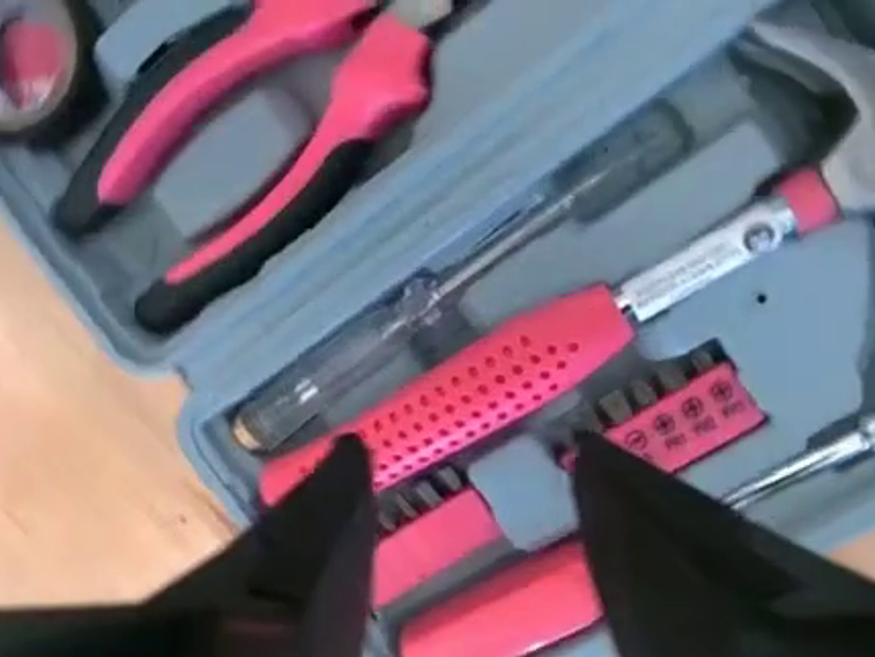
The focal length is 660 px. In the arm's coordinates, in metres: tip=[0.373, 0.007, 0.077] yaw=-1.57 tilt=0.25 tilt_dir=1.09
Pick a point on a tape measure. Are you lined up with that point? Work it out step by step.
Tape measure: at (13, 43)
Spot straight below the gripper: (521, 382)
Gap right in the picture ≈ -0.147 m
Gap up in the picture ≈ 0.088 m
Picture right, in the arm's axes = (cos(yaw), sin(yaw)) = (cos(-1.57), sin(-1.57)) = (0.001, -1.000)
Picture up, in the arm's axes = (-sin(yaw), cos(yaw)) = (1.000, 0.001)
Move = gap right × picture right + gap up × picture up = -0.147 × (0.001, -1.000) + 0.088 × (1.000, 0.001) = (0.088, 0.147) m
Goal = tip + move = (0.373, 0.007) + (0.088, 0.147) = (0.461, 0.154) m
Distance to move = √(0.088² + 0.147²) = 0.171 m
Lined up (within 0.02 m)? 0.171 ≥ 0.02, so no
